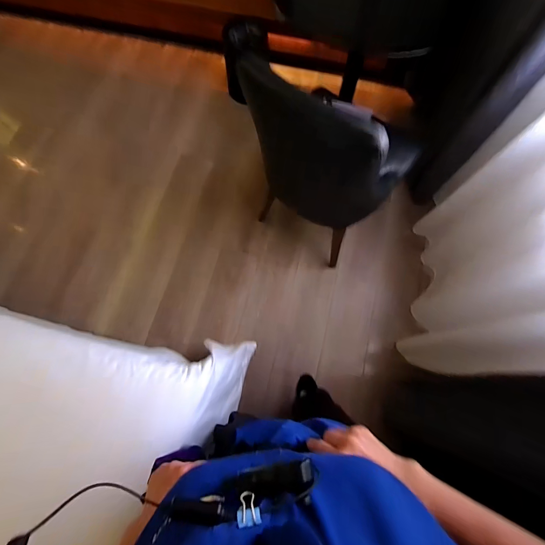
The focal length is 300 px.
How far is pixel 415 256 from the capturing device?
58.30 inches

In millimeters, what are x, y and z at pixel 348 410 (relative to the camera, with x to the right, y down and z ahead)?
(315, 576, 1254)

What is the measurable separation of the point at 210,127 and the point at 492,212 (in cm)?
148.0

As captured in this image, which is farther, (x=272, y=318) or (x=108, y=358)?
(x=272, y=318)

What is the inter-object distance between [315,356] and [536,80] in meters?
1.231

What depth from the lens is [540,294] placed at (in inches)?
29.23

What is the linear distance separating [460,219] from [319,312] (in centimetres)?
69.1

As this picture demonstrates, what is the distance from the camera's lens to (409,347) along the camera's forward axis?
1.259 meters

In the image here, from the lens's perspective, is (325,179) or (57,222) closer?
(325,179)

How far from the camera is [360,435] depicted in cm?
40.3

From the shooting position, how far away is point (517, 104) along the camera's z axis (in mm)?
1025

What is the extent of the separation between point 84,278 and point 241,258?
2.534 ft

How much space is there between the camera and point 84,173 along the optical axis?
5.248 ft

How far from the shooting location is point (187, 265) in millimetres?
1512

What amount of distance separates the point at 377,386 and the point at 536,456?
83.6 centimetres

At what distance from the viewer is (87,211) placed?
1.563 meters

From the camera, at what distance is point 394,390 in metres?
1.255

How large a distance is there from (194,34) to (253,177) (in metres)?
1.334

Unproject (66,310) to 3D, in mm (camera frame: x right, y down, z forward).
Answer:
(-950, 176, 1391)

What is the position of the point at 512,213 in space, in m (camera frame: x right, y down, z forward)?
(0.705, -0.173, 0.884)

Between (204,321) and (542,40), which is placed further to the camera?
(204,321)

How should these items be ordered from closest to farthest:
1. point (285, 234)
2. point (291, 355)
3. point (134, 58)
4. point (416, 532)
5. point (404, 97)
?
point (416, 532) < point (291, 355) < point (285, 234) < point (404, 97) < point (134, 58)

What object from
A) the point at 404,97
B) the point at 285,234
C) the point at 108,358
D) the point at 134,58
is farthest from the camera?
the point at 134,58
